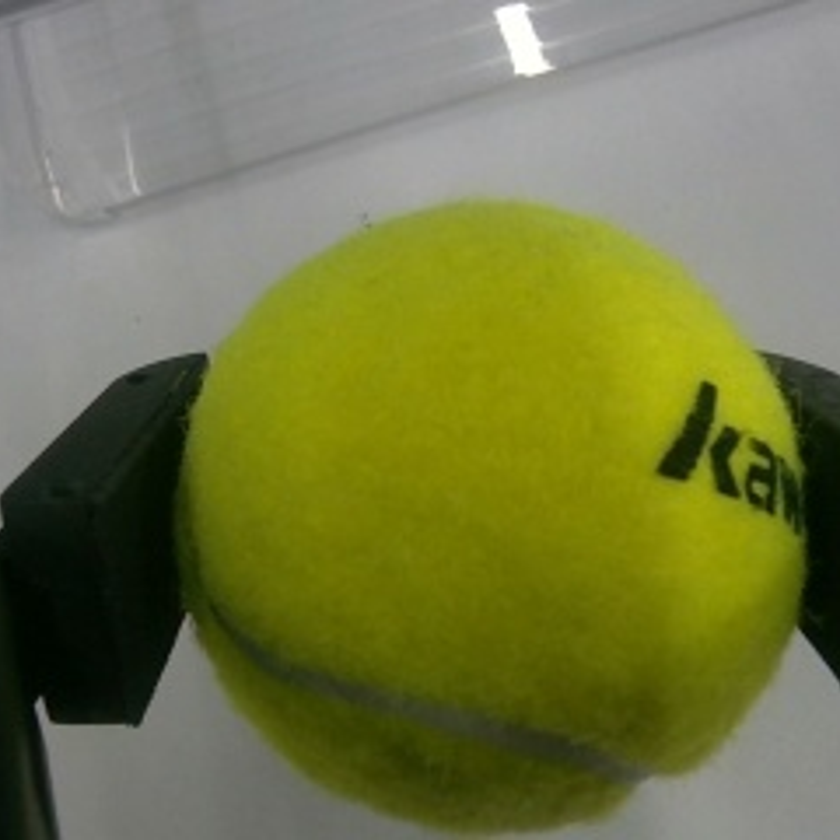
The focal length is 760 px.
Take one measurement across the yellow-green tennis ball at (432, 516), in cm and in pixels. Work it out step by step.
True size: about 6.4 cm
Endpoints: (176, 516), (803, 516)
Size in pixels = 803 - 176 = 627 px
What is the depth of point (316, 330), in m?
0.075
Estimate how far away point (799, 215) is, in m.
0.184
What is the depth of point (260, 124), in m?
0.196
